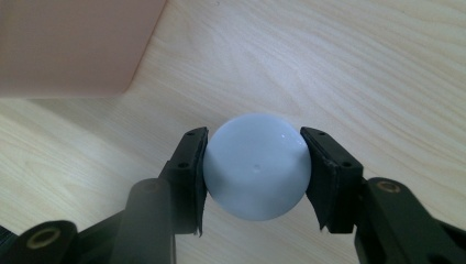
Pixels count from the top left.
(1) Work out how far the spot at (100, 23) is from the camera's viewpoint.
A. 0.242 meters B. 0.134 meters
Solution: B
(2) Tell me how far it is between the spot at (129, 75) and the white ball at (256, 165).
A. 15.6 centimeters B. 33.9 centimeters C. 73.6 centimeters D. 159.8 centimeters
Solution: A
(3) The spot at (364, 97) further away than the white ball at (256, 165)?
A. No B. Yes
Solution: B
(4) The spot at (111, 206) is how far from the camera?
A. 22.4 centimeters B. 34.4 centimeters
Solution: A
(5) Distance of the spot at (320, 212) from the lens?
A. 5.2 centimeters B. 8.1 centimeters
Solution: B
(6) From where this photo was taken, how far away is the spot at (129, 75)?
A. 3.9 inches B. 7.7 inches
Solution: B
